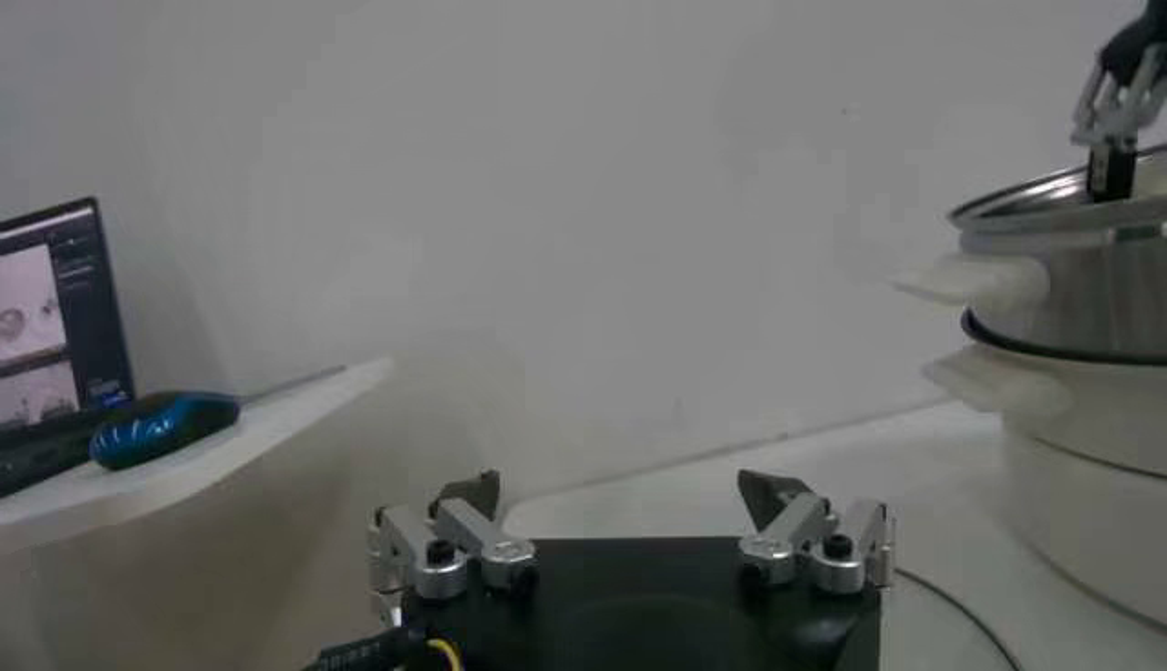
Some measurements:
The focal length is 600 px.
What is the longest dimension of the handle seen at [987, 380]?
7.7 cm.

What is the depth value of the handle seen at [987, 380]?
32.9 cm.

